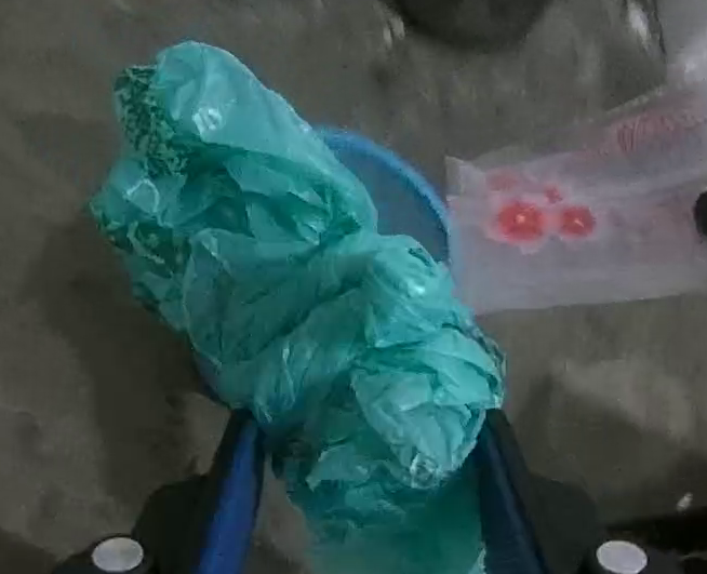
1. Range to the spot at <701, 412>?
895 mm.
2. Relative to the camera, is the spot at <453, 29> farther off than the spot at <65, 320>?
Yes.
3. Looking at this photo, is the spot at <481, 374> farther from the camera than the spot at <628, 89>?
No.
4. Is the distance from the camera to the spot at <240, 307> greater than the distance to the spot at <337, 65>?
No.
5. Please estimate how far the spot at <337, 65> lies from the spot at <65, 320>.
513 mm.
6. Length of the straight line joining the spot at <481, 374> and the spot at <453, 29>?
945 mm.
